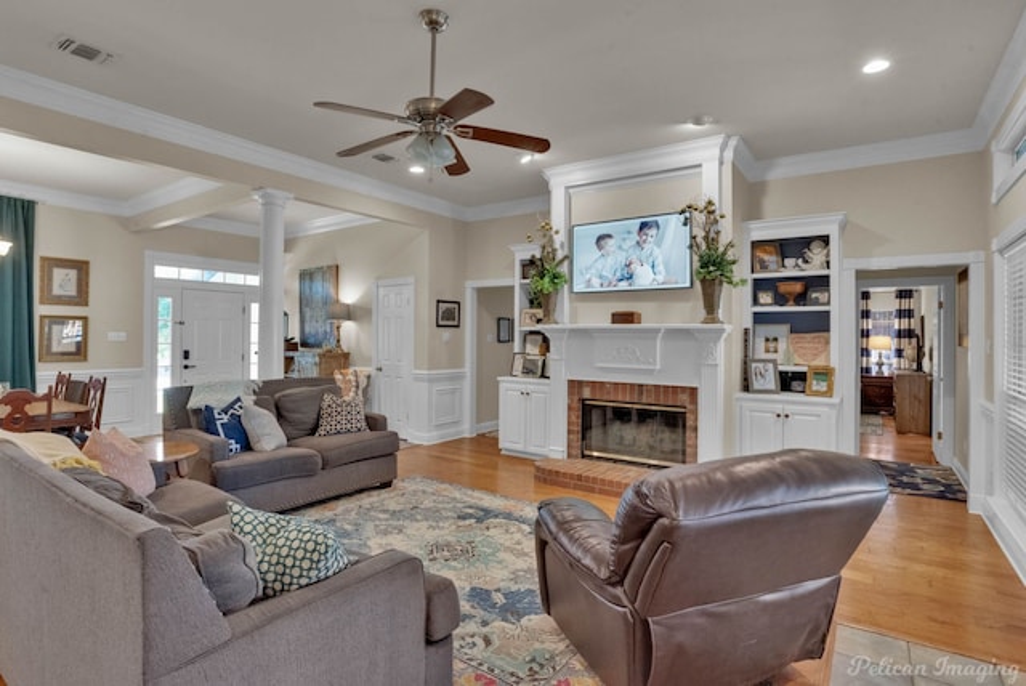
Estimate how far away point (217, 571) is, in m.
1.420
